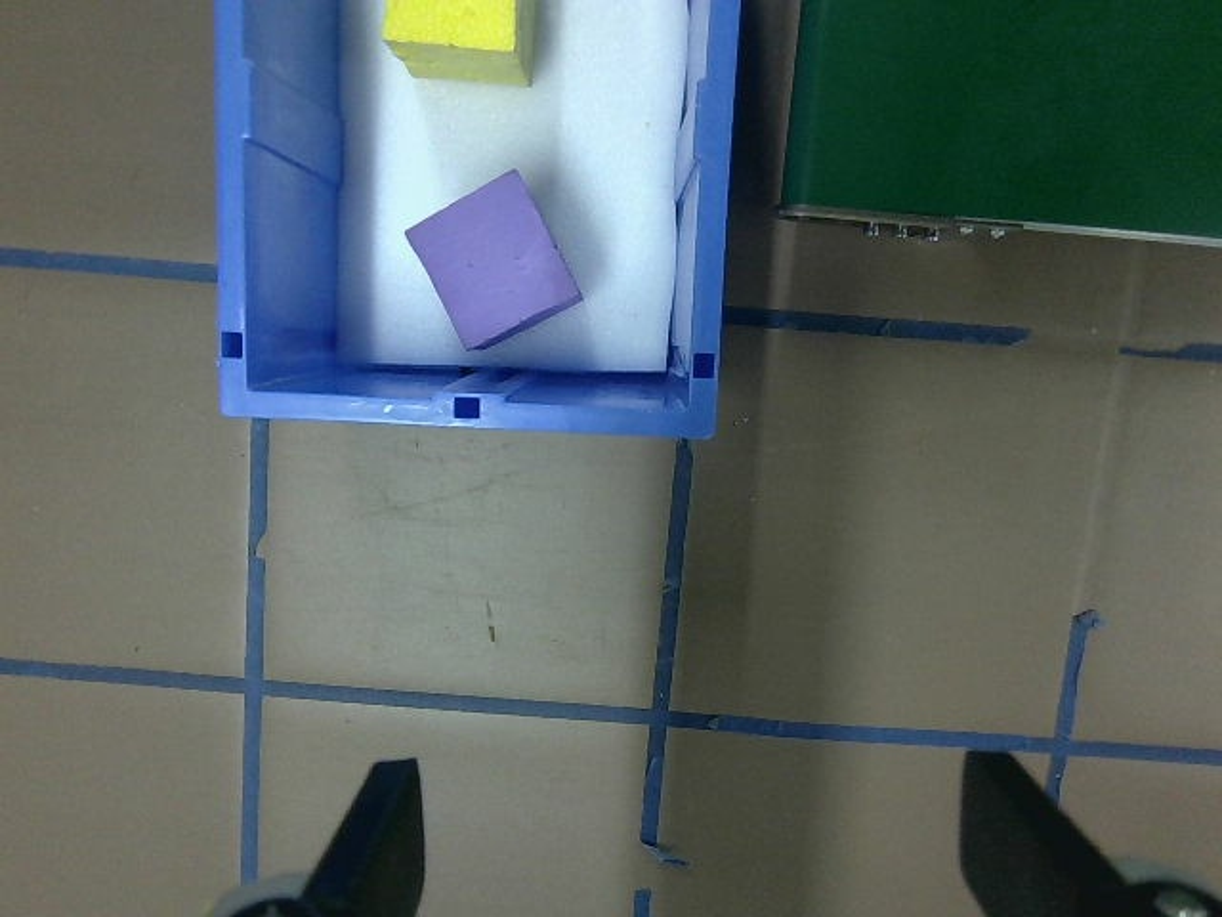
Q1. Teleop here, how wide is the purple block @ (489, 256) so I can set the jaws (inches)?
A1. ~2.2 inches

